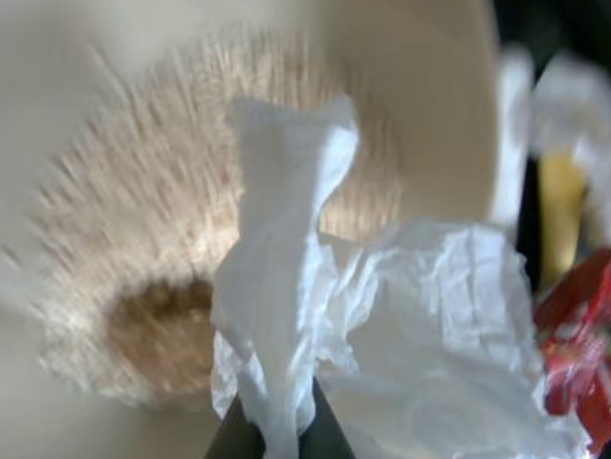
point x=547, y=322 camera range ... 191 millimetres.
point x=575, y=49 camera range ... 182 millimetres.
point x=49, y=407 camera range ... 159 millimetres.
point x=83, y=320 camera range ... 153 millimetres.
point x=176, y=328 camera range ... 164 millimetres.
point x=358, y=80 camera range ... 163 millimetres.
